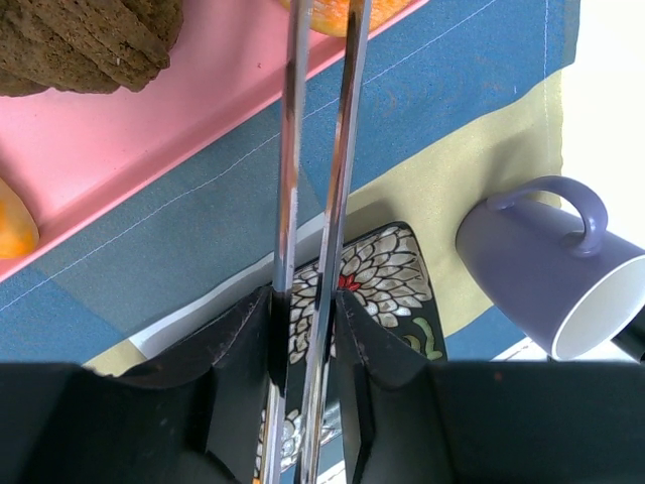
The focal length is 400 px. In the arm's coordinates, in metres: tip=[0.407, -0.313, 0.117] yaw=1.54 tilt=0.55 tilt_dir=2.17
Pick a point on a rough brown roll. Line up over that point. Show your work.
Rough brown roll: at (81, 40)
Spot straight below the gripper: (303, 293)
Error right in the image ≈ -0.052 m
Error up in the image ≈ 0.084 m
Image right, in the arm's axes = (cos(yaw), sin(yaw)) = (cos(1.54), sin(1.54)) = (0.031, 1.000)
Image up, in the arm's axes = (-sin(yaw), cos(yaw)) = (-1.000, 0.031)
Move = error right × image right + error up × image up = -0.052 × (0.031, 1.000) + 0.084 × (-1.000, 0.031) = (-0.086, -0.049) m
Goal = tip + move = (0.407, -0.313) + (-0.086, -0.049) = (0.321, -0.362) m
Distance to move = √((-0.086)² + (-0.049)²) = 0.099 m
Lined up to begin with (within 0.02 m)? 0.099 ≥ 0.02, so no
